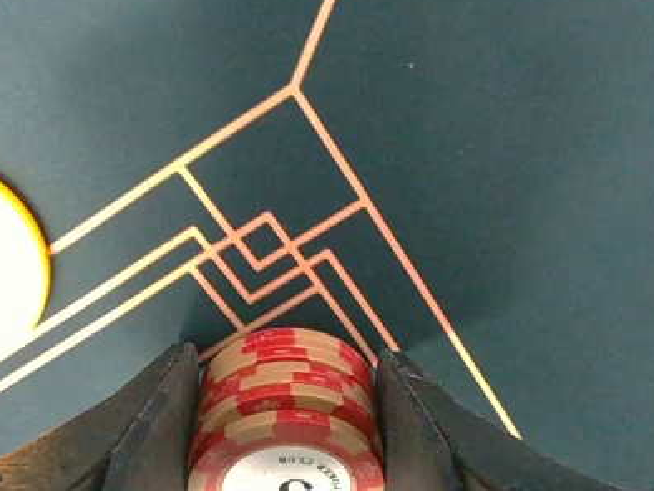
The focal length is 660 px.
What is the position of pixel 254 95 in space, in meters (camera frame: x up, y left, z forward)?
(0.029, 0.014, 0.126)

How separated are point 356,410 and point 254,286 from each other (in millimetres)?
37

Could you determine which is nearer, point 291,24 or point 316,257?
point 291,24

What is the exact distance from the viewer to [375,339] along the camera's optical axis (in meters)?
0.15

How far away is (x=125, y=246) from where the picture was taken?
0.14 meters

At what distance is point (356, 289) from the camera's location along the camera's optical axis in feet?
0.48

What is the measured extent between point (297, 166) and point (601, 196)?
67 millimetres

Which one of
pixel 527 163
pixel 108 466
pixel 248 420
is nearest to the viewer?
pixel 108 466

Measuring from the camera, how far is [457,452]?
0.281 feet

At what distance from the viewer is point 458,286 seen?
0.494 ft

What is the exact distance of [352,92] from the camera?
0.422ft

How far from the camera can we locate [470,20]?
126mm

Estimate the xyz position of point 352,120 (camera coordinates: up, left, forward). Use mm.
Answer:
(25, -5, 131)

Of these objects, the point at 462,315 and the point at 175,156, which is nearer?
the point at 175,156

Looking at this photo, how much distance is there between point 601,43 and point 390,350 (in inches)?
2.92

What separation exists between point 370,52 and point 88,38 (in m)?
0.05

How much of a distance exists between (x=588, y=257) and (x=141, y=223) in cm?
10.0

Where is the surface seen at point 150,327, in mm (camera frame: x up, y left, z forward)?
(-18, 40, 144)

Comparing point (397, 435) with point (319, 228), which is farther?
point (319, 228)

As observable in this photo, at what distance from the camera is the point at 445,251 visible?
14.6 centimetres

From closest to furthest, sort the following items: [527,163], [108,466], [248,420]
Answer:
[108,466]
[248,420]
[527,163]

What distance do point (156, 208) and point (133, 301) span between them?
23 mm

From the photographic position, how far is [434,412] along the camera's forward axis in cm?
10.2
